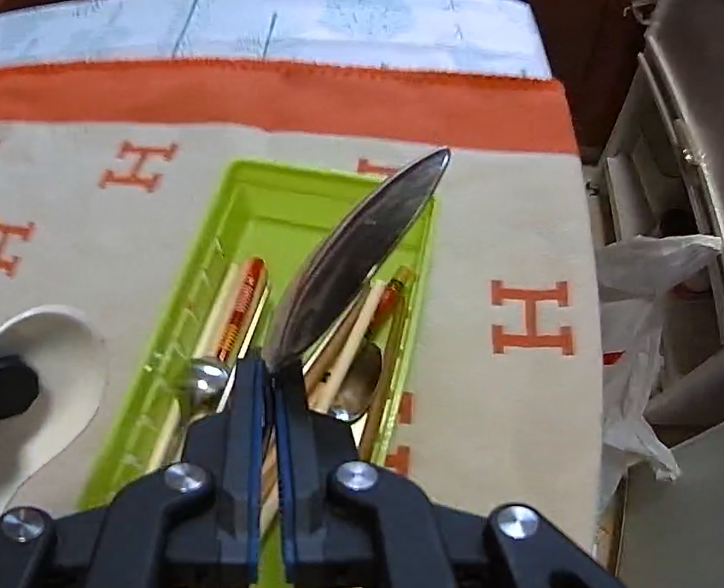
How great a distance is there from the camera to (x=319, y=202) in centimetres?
27.9

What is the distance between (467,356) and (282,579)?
14.1cm

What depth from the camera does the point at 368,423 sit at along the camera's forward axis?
241mm

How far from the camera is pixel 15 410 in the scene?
4.81 inches

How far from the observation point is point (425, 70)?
372mm

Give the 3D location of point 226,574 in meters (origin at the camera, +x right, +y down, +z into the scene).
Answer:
(-0.018, 0.042, 0.067)

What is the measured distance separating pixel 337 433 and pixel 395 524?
0.085ft

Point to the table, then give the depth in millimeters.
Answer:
[247,19], 408 millimeters

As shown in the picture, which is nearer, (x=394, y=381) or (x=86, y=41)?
(x=394, y=381)

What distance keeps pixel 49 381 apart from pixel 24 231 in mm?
215

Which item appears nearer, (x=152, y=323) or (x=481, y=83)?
(x=152, y=323)

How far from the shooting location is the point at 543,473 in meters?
0.232

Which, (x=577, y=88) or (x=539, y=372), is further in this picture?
(x=577, y=88)

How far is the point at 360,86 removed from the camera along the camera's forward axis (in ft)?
1.168

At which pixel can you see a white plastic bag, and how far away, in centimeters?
(639, 322), 71.3 centimeters

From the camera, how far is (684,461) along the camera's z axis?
60.5 cm

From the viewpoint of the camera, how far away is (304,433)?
94 mm

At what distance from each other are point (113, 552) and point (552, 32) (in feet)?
3.274

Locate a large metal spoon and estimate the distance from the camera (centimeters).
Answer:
(357,246), 10.4 centimeters

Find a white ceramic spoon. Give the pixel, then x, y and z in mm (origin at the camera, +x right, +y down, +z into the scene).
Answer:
(55, 375), at (-93, 28, 140)

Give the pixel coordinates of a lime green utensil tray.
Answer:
[288, 195]

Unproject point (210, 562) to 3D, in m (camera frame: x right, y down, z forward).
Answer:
(-0.020, 0.039, 0.066)
